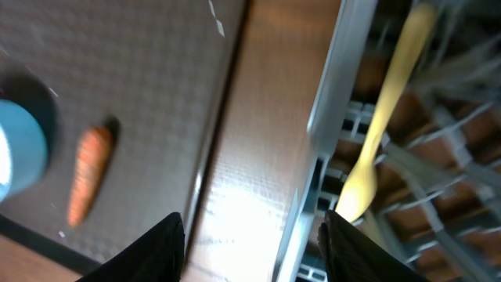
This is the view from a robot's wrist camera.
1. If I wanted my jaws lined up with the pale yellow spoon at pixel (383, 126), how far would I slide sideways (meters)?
My estimate is 0.094 metres right.
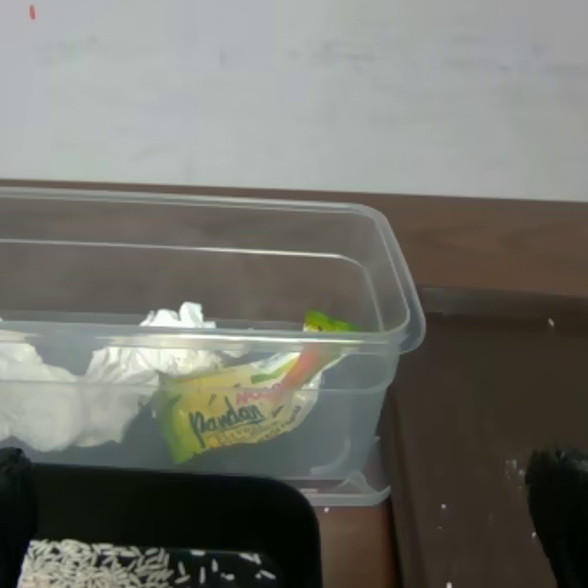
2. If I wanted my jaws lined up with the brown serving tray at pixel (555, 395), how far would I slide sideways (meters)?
My estimate is 0.175 metres right.
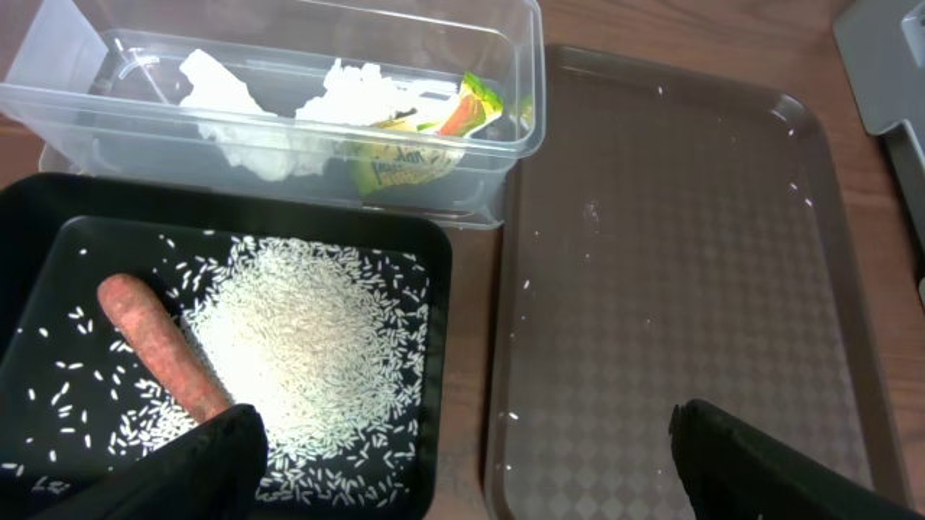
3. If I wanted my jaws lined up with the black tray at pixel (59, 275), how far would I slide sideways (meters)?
My estimate is 0.263 metres left.
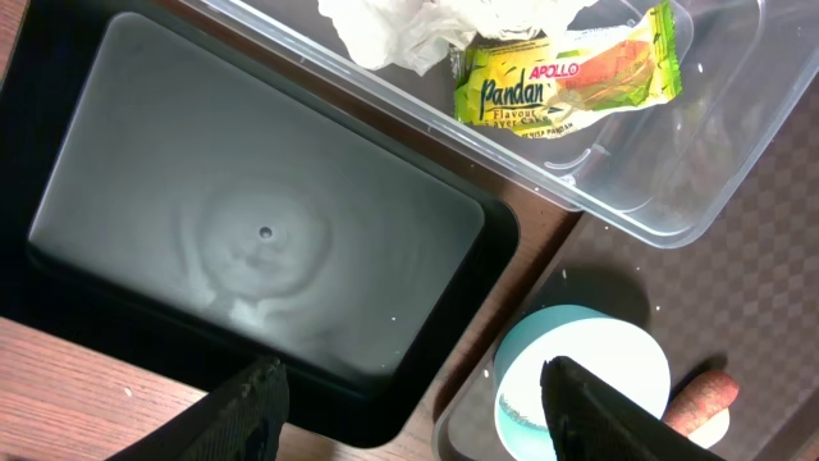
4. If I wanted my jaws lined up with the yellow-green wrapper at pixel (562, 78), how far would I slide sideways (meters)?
My estimate is 0.091 metres right.
